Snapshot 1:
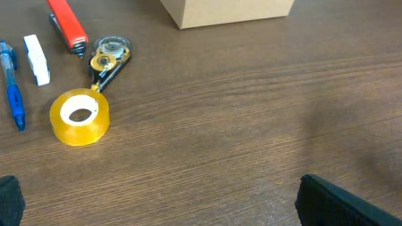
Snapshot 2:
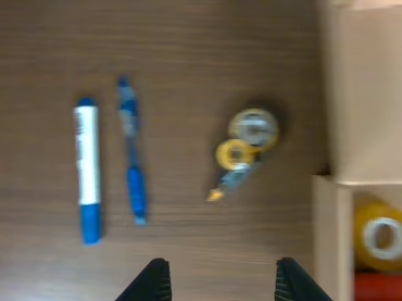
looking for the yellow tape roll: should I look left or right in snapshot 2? right
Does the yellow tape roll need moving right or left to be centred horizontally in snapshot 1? right
